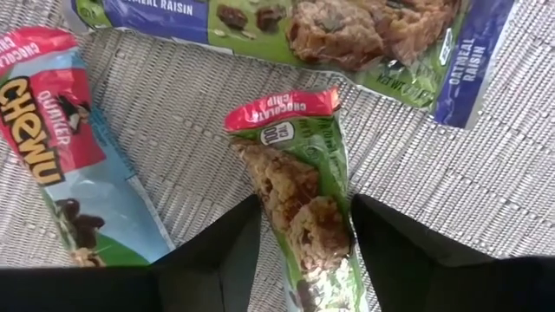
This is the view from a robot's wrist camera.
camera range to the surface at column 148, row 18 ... 8.2 centimeters
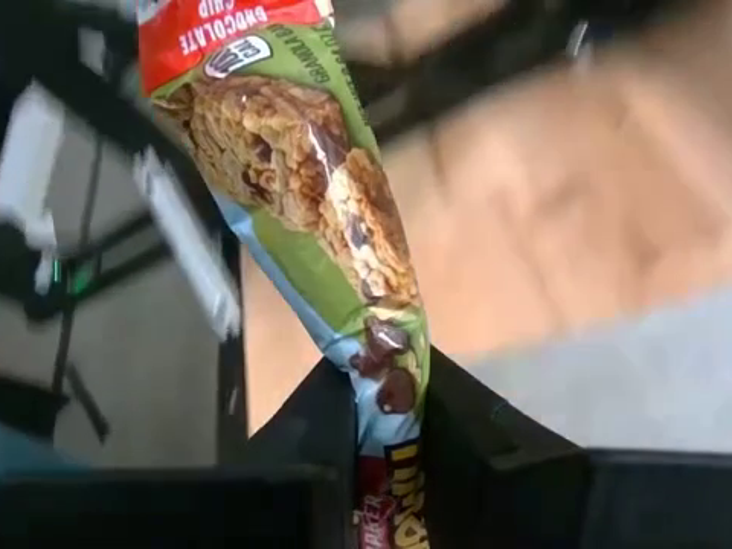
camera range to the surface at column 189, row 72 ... 7.8 centimeters
